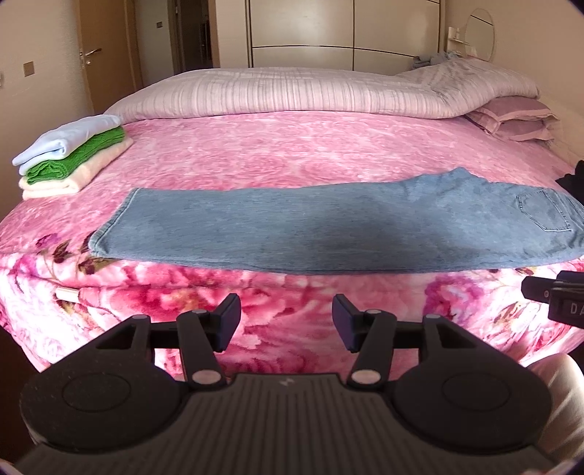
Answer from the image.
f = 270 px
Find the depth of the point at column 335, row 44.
183.9 centimetres.

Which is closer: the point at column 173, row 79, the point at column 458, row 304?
Going with the point at column 458, row 304.

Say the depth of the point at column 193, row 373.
Maybe 6.2 centimetres.

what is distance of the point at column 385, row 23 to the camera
Roughly 168.2 centimetres.

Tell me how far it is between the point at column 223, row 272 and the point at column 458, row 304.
26.9 centimetres or so.

